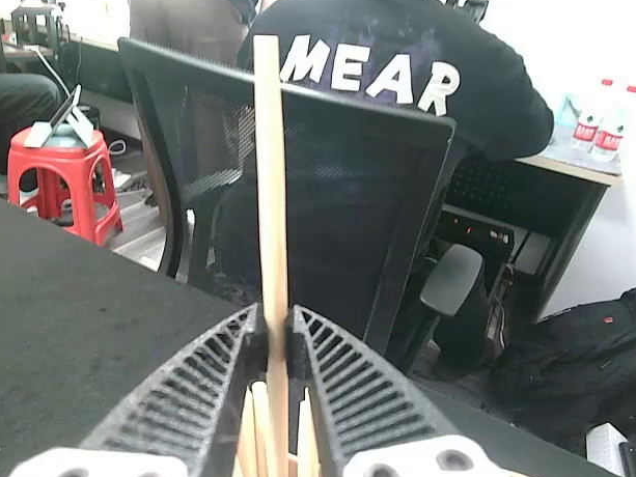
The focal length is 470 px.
The red stool at [65, 160] is at a depth of 56.0 inches.
The camera is separated from the surface at [185, 407] by 3.5 inches.
The distance between the lens and the surface at [182, 394] is 3.6 inches.
As for the desk at [568, 168] and the surface at [36, 337], the farther away is the desk at [568, 168].
Weighing the surface at [144, 420] against the surface at [65, 243] for camera distance, the nearer is the surface at [144, 420].
Comparing the surface at [603, 12] with the surface at [398, 256], the nearer to the camera is the surface at [398, 256].
